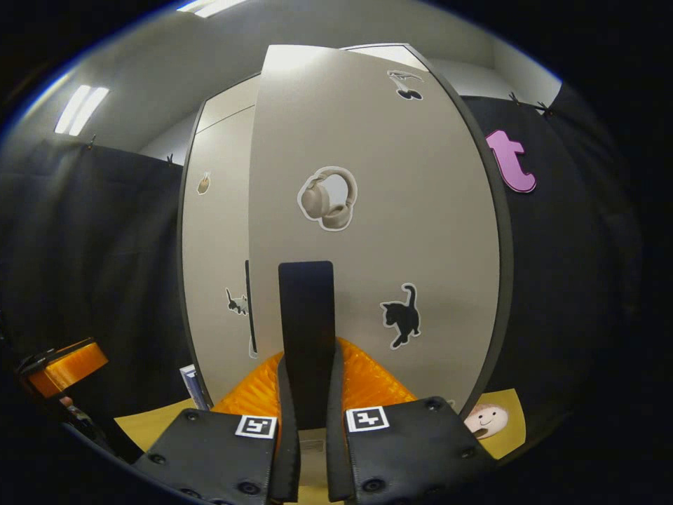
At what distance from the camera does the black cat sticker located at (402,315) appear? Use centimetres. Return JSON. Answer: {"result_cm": 15.9}
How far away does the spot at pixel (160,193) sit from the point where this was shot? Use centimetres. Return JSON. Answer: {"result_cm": 89.8}
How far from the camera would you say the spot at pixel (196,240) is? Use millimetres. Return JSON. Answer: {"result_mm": 354}
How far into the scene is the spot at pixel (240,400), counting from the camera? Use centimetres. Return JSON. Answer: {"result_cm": 6.9}
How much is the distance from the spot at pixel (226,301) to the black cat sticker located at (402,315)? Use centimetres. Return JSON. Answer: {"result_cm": 28.9}
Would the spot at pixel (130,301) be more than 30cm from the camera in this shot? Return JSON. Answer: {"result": true}
